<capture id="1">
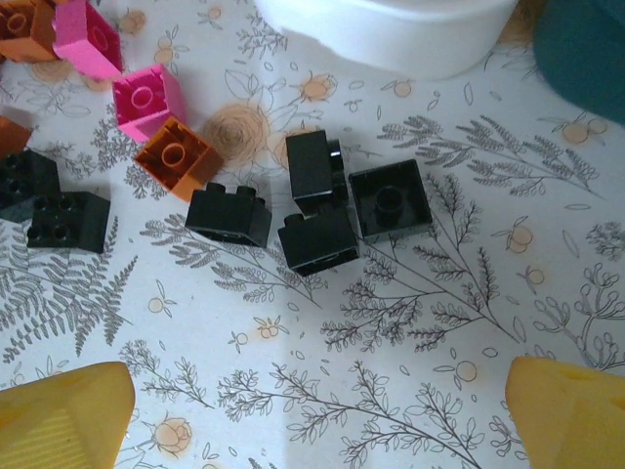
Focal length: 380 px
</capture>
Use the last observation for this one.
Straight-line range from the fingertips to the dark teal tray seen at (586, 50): 16.4 cm.
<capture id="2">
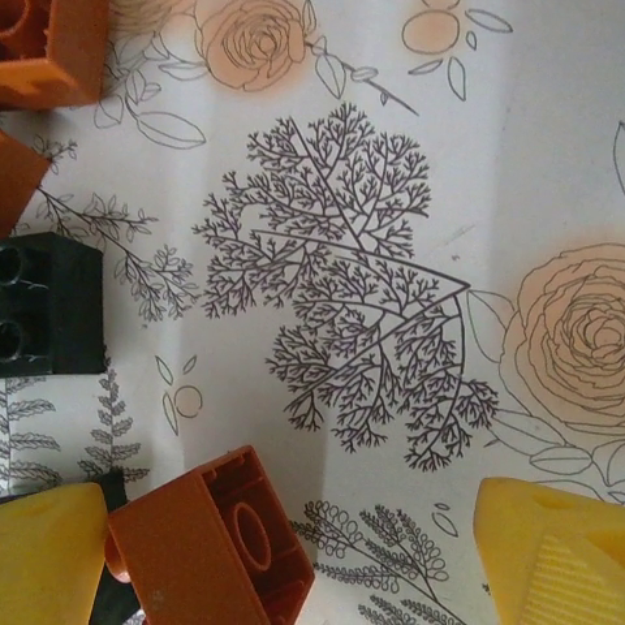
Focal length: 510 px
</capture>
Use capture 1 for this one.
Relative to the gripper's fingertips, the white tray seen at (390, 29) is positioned 3.2 cm right, 8.3 cm up and 11.6 cm forward.
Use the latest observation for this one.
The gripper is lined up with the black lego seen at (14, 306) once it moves 6.0 cm left and 2.6 cm up.
